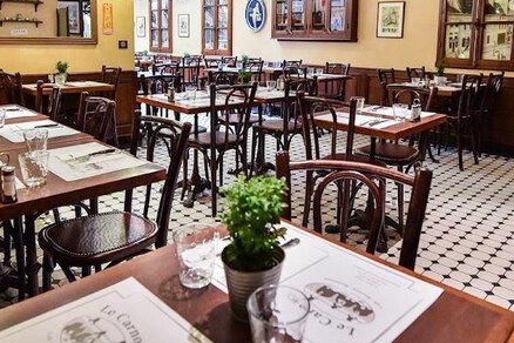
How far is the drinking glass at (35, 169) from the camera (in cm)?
160.0
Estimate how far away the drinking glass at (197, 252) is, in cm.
100.0
